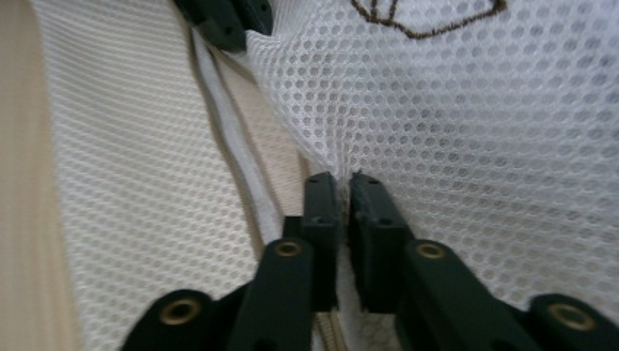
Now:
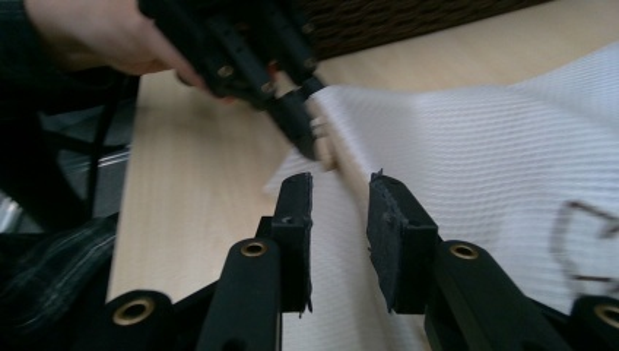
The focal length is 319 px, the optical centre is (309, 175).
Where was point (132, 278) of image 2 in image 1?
out of view
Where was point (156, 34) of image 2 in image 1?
out of view
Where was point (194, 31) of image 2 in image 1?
out of view
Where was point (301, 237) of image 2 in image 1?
on the gripper
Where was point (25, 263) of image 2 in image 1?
out of view
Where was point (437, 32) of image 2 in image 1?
out of view
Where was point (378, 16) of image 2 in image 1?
out of view
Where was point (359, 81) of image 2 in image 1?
out of view
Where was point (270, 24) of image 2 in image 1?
out of view
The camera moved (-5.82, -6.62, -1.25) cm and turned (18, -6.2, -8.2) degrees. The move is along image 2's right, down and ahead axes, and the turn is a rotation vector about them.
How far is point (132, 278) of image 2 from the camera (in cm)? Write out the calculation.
In image 1: out of view, so can't triangulate
Depth ≈ 19.5 cm
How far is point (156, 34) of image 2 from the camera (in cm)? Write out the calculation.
In image 1: out of view, so can't triangulate
Depth ≈ 16.9 cm
